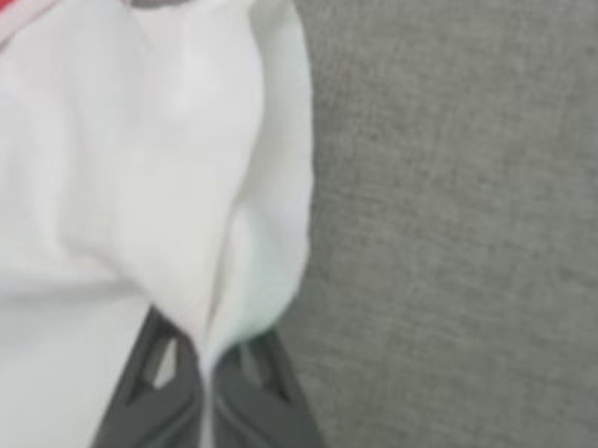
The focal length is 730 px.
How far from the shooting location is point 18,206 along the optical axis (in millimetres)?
116

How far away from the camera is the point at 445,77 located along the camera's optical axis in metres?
0.16

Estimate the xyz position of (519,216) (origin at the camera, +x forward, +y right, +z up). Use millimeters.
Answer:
(152, 44, 1)

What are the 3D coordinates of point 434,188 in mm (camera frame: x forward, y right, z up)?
(153, 27, 7)

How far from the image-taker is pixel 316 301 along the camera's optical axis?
0.14 m

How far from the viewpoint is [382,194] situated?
0.15 meters

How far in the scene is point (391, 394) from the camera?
140 mm

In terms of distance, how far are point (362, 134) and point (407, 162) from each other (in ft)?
0.04

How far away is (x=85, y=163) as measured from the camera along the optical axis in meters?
0.12

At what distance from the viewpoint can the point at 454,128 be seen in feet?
0.52

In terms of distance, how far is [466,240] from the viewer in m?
0.15

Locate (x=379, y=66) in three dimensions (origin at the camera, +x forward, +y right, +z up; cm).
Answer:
(16.0, 1.7, 3.4)

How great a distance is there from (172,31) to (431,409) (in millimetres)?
85

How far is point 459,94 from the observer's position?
159mm
